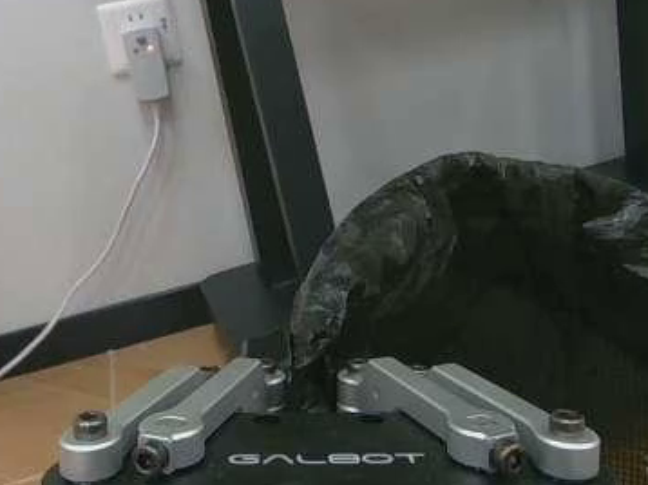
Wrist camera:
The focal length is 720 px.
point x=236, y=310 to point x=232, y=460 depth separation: 0.629 metres
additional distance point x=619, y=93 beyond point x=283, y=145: 0.432 metres
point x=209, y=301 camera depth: 0.824 metres
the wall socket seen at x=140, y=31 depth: 0.799 metres
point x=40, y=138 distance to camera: 0.832 metres
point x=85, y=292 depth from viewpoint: 0.908 metres
